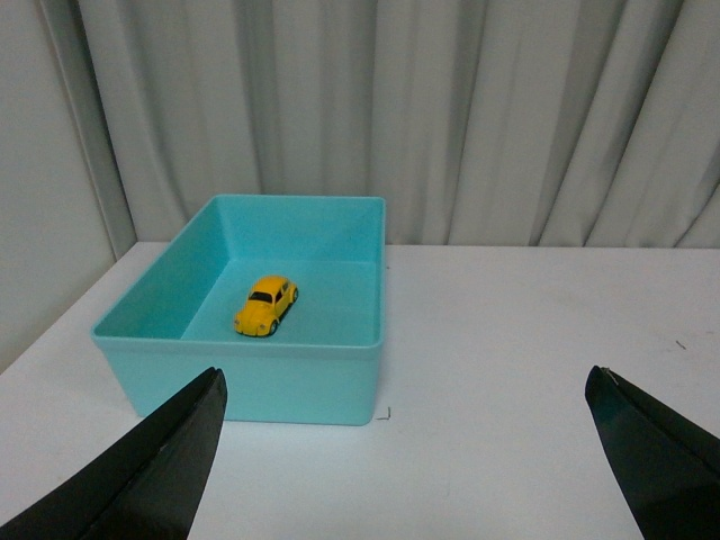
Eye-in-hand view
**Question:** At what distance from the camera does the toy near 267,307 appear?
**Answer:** Close to 50 cm.

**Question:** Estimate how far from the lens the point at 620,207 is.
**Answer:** That's 64 cm.

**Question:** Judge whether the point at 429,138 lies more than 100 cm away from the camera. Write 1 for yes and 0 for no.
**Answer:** 0

